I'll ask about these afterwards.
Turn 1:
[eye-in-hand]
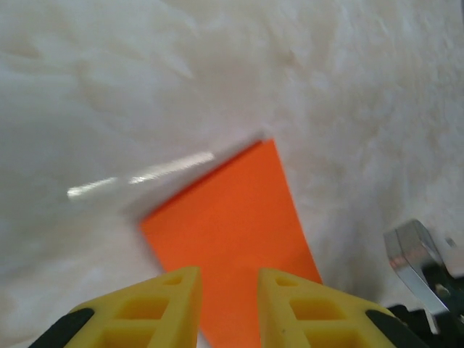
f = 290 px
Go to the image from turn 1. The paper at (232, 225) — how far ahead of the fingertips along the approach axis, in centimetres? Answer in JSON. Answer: {"answer_cm": 6.7}
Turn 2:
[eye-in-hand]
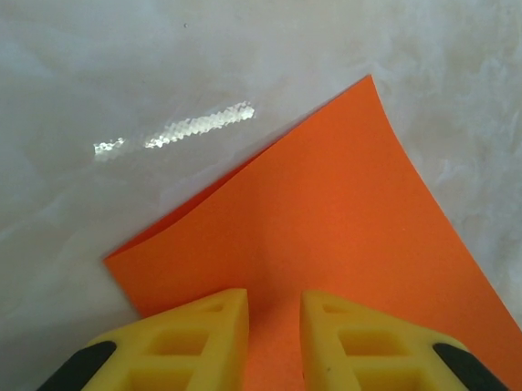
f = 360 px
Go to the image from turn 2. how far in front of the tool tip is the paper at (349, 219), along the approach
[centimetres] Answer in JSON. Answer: {"answer_cm": 2.9}
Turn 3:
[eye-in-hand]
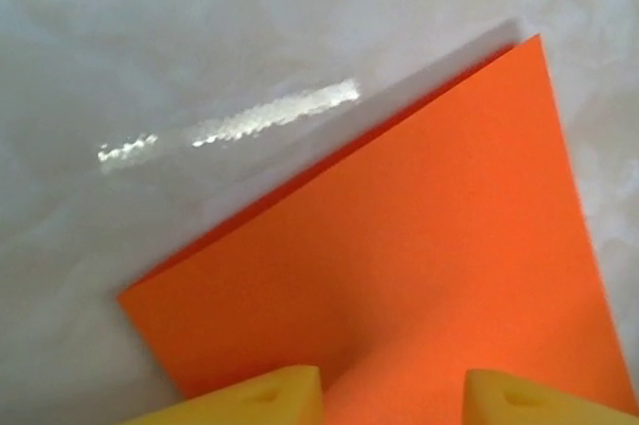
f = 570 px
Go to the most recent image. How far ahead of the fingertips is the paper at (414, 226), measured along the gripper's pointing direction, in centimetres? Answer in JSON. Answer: {"answer_cm": 2.8}
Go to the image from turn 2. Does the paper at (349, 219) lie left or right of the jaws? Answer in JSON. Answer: {"answer": "right"}
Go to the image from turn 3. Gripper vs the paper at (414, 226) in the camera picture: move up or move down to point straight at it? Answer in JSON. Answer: {"answer": "up"}
